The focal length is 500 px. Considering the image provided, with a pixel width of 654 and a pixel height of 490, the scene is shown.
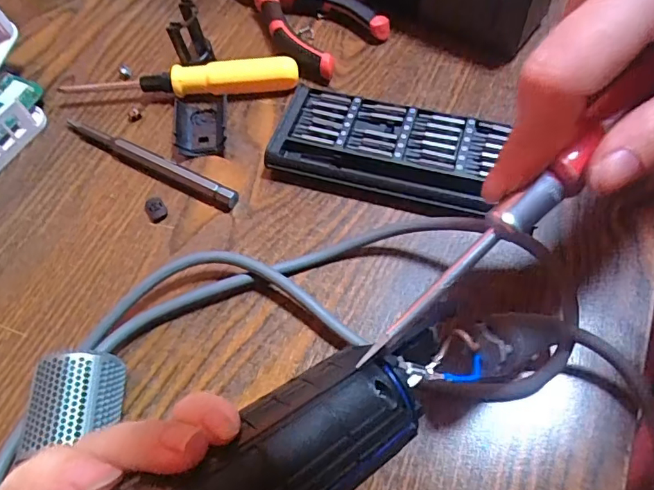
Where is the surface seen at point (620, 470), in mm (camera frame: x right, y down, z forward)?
(126, 97, 216)

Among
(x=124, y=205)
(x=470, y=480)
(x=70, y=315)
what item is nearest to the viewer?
(x=470, y=480)

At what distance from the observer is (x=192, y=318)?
0.264 metres

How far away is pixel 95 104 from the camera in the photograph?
0.346 meters

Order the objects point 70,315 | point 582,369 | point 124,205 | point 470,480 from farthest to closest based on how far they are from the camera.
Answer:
point 124,205 > point 70,315 > point 582,369 > point 470,480

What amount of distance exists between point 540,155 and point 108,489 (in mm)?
139

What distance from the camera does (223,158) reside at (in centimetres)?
31.5

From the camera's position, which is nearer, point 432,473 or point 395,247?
point 432,473

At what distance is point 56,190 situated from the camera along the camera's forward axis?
12.23 inches

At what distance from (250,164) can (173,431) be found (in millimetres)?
216

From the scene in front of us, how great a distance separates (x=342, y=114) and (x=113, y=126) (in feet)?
0.496

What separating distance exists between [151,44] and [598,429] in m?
0.367

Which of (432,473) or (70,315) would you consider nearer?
(432,473)

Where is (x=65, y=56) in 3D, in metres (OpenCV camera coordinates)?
(-0.191, -0.138, 0.369)

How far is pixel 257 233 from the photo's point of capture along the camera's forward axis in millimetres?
288

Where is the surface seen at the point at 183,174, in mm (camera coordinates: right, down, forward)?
(-85, -42, 300)

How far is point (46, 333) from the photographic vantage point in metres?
0.263

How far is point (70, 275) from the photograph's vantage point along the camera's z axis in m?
0.280

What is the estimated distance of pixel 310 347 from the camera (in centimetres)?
25.3

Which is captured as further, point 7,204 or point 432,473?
point 7,204

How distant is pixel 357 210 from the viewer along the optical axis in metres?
0.291

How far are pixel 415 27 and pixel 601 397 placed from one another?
278 millimetres

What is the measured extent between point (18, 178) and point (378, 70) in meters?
0.245
